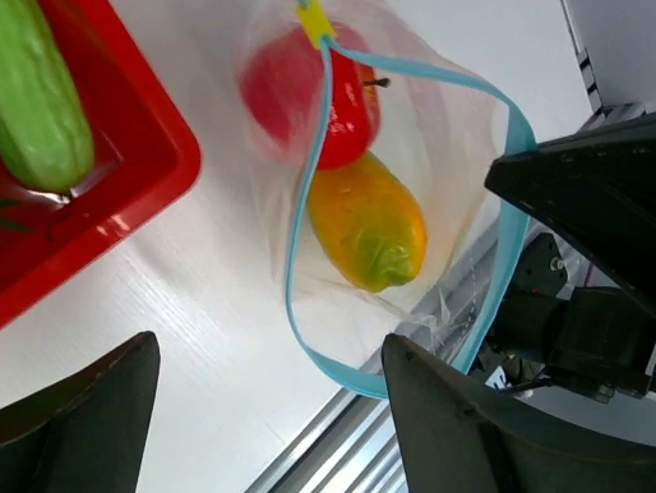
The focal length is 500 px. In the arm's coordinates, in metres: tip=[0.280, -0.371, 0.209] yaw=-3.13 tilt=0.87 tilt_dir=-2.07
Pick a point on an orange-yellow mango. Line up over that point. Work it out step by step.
Orange-yellow mango: pixel (364, 231)
Spot straight below the gripper: (125, 271)
Gap right in the image ≈ 0.104 m
Gap up in the image ≈ 0.029 m
Image right, in the arm's axes = (cos(yaw), sin(yaw)) = (cos(-3.13), sin(-3.13)) = (-1.000, -0.012)
Image up, in the arm's axes = (-sin(yaw), cos(yaw)) = (0.012, -1.000)
Move = gap right · image right + gap up · image up = 0.104 · (-1.000, -0.012) + 0.029 · (0.012, -1.000) = (-0.104, -0.030) m
New position = tip + move = (0.280, -0.371) + (-0.104, -0.030) = (0.176, -0.401) m
Distance to move = √((-0.104)² + (-0.030)²) = 0.108 m
Already lined up (within 0.02 m)? 0.108 ≥ 0.02, so no
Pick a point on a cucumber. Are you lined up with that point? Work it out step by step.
Cucumber: pixel (4, 75)
Spot straight below the gripper: (125, 271)
Gap right in the image ≈ -0.064 m
Gap up in the image ≈ 0.100 m
Image right, in the arm's axes = (cos(yaw), sin(yaw)) = (cos(-3.13), sin(-3.13)) = (-1.000, -0.012)
Image up, in the arm's axes = (-sin(yaw), cos(yaw)) = (0.012, -1.000)
Move = gap right · image right + gap up · image up = -0.064 · (-1.000, -0.012) + 0.100 · (0.012, -1.000) = (0.065, -0.099) m
New position = tip + move = (0.280, -0.371) + (0.065, -0.099) = (0.345, -0.470) m
Distance to move = √(0.065² + (-0.099)²) = 0.118 m
Lined up (within 0.02 m)? 0.118 ≥ 0.02, so no
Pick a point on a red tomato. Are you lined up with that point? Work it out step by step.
Red tomato: pixel (310, 90)
Spot straight below the gripper: (125, 271)
Gap right in the image ≈ 0.068 m
Gap up in the image ≈ 0.098 m
Image right, in the arm's axes = (cos(yaw), sin(yaw)) = (cos(-3.13), sin(-3.13)) = (-1.000, -0.012)
Image up, in the arm's axes = (-sin(yaw), cos(yaw)) = (0.012, -1.000)
Move = gap right · image right + gap up · image up = 0.068 · (-1.000, -0.012) + 0.098 · (0.012, -1.000) = (-0.067, -0.099) m
New position = tip + move = (0.280, -0.371) + (-0.067, -0.099) = (0.213, -0.470) m
Distance to move = √((-0.067)² + (-0.099)²) = 0.120 m
Lined up (within 0.02 m)? 0.120 ≥ 0.02, so no
